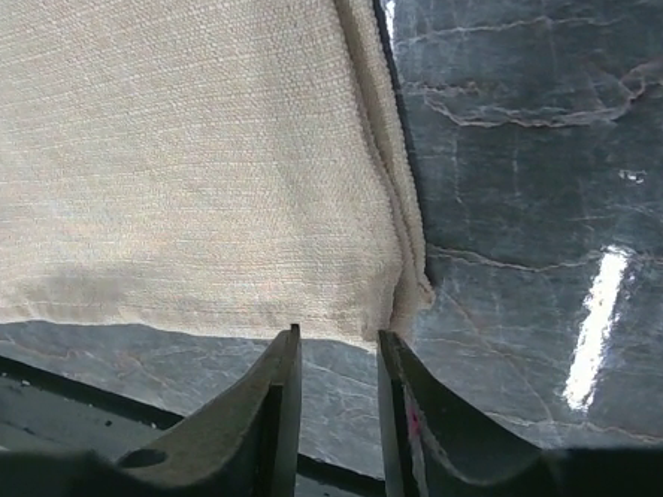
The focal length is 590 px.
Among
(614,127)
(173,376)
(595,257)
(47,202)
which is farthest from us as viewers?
(173,376)

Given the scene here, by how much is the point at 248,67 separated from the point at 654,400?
0.449 ft

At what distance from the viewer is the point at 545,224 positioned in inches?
5.20

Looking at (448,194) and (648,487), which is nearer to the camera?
(648,487)

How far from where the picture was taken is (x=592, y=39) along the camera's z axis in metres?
0.103

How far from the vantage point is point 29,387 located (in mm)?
340

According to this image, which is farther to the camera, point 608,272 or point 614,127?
point 608,272

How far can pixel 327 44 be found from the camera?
123 mm

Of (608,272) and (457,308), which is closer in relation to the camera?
(608,272)

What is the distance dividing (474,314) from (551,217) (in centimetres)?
4.0

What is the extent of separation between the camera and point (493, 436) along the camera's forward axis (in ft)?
0.265

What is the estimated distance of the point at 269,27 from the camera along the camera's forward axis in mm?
126

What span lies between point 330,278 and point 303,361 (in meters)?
0.058

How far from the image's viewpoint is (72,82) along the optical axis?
0.159m

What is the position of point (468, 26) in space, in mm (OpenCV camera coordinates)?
(26, -42, 110)

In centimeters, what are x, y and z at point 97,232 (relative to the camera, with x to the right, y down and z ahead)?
(-7.9, -0.5, 19.8)

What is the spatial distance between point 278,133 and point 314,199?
19 mm

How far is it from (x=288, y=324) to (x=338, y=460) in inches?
3.90

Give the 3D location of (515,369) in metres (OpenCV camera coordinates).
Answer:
(0.054, 0.035, 0.168)

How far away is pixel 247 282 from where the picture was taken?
181 mm

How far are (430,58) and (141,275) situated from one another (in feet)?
0.429

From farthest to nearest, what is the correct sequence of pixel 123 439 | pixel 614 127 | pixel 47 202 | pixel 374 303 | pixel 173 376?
pixel 123 439 → pixel 173 376 → pixel 47 202 → pixel 374 303 → pixel 614 127

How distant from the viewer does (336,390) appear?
213 mm
